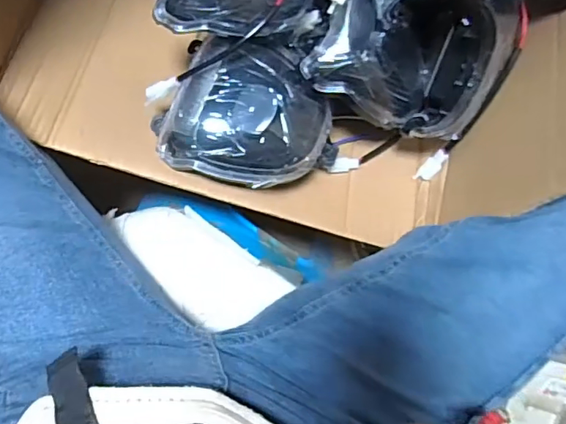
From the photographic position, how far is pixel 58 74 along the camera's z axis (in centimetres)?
44.3

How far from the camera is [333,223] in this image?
49.0 centimetres

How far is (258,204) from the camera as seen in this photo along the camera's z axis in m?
0.484

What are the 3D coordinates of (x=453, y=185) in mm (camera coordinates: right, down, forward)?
(141, -26, 485)

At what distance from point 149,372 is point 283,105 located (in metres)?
0.226

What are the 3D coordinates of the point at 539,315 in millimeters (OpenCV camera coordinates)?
(169, 68, 398)

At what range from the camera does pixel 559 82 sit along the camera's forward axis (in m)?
0.402

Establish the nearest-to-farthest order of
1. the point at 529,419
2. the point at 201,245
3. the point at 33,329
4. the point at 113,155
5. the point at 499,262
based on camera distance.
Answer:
the point at 33,329, the point at 499,262, the point at 113,155, the point at 201,245, the point at 529,419

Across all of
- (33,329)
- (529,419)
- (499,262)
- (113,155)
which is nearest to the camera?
(33,329)

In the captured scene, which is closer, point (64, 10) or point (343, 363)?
point (343, 363)

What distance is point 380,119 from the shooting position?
46.6cm

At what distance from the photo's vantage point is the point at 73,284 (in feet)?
1.209

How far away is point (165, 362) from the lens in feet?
1.238

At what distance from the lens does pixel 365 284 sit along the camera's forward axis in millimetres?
431

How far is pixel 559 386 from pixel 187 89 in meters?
0.578

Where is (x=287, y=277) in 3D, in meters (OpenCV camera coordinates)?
(0.000, 0.059, 0.508)

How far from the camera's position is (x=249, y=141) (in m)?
0.418

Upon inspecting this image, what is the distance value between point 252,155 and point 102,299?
160 mm

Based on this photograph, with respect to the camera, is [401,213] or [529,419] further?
[529,419]

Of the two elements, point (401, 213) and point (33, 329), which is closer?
point (33, 329)

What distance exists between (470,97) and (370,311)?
18.5 cm

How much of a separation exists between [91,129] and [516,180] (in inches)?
13.39

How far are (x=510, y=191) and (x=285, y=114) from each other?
0.564ft
